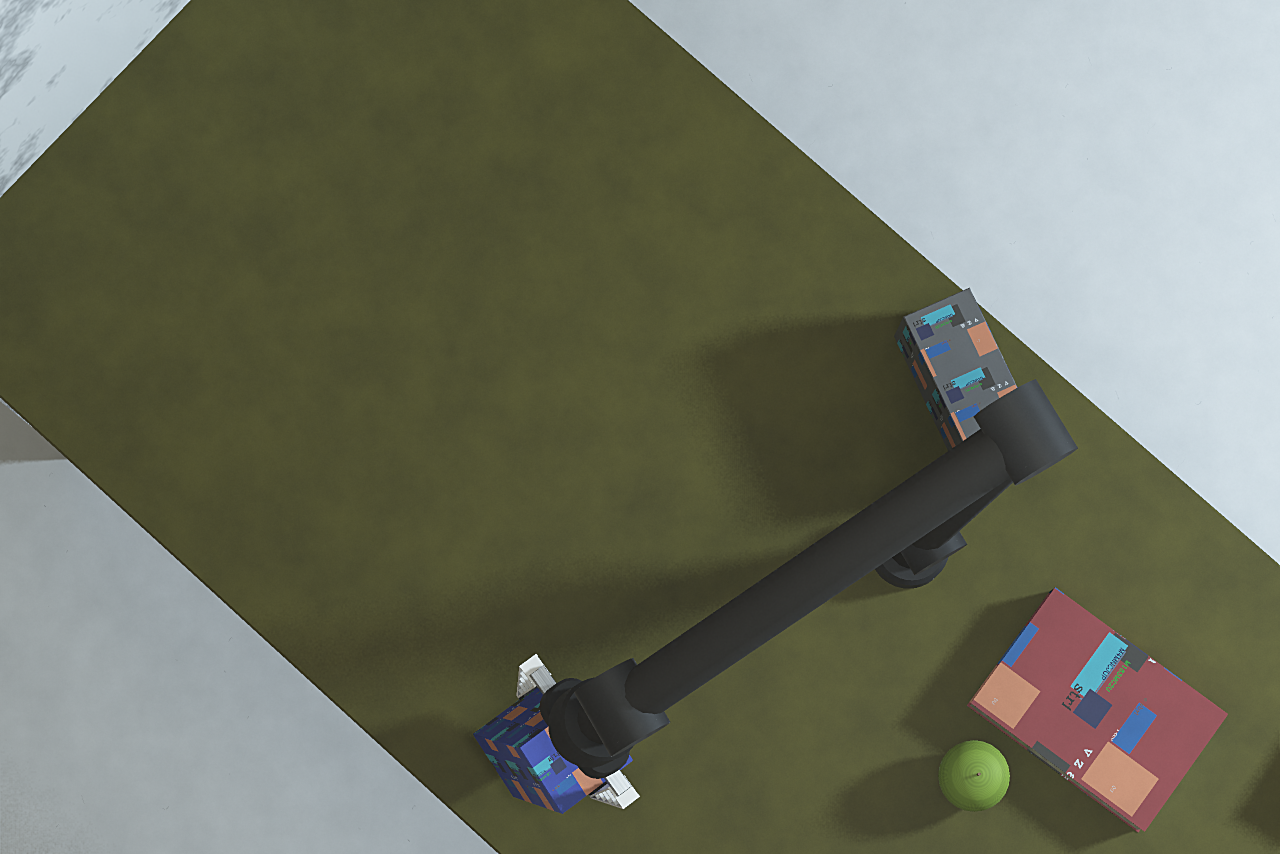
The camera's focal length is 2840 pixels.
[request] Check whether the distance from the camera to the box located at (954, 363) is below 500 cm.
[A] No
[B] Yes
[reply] [B] Yes
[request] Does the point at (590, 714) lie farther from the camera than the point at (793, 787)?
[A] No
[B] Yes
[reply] [A] No
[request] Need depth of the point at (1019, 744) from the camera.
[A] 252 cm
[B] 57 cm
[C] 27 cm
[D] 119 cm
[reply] [A] 252 cm
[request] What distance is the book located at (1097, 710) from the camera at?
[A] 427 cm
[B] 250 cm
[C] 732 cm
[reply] [B] 250 cm
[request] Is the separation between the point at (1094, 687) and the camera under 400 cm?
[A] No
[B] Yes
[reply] [B] Yes
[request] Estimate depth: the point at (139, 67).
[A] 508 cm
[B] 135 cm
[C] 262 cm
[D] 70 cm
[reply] [C] 262 cm
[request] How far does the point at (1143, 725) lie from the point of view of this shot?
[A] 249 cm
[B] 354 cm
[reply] [A] 249 cm
